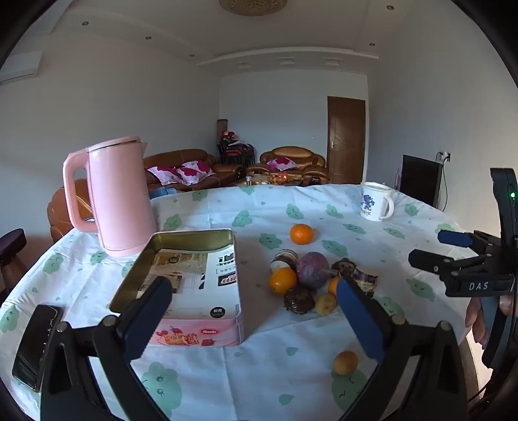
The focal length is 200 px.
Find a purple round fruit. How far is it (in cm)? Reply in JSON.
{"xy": [313, 265], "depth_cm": 24.8}
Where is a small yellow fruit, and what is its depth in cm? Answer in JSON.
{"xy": [346, 361], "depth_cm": 13.4}
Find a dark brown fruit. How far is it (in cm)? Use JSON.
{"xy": [299, 301], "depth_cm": 21.6}
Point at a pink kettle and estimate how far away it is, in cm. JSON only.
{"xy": [125, 224], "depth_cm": 32.9}
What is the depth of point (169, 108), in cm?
285.8
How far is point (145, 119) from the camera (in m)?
2.442
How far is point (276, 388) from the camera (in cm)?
13.3
